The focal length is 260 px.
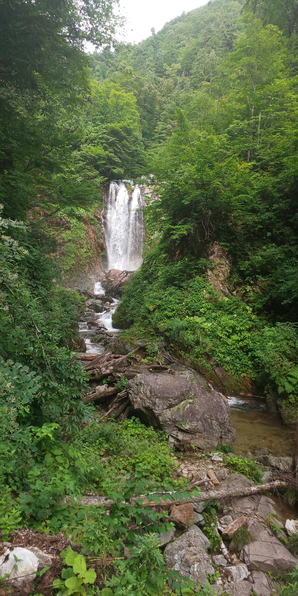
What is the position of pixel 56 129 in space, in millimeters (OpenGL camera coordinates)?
(-2658, 4821, -7426)

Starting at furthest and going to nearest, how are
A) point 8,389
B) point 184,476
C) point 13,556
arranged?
point 184,476 > point 8,389 > point 13,556

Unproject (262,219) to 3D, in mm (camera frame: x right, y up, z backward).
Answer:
(4140, 2858, -9508)

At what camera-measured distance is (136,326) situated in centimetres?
963

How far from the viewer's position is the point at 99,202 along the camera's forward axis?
23.0 m

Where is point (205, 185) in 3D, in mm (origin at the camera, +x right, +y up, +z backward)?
(2107, 4194, -9695)

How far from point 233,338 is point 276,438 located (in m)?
2.95

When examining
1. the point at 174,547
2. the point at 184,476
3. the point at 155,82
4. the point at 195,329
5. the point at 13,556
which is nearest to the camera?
the point at 13,556

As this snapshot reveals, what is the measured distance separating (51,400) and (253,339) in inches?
255

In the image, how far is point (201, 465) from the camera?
4488 millimetres

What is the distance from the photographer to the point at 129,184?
25.1 meters

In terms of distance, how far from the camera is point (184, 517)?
10.4 ft

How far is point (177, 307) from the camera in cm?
898

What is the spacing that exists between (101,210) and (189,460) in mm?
23610

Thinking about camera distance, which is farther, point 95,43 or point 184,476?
point 95,43

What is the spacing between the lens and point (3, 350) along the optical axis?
2875 mm

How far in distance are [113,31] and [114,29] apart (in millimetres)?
53

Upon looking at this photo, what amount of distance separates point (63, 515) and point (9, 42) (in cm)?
957

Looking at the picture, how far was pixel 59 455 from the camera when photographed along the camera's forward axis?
9.29 feet

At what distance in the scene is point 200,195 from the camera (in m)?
9.70

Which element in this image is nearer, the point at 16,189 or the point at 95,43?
the point at 16,189

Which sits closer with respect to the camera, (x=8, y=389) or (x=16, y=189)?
(x=8, y=389)

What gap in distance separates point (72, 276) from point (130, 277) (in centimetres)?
570
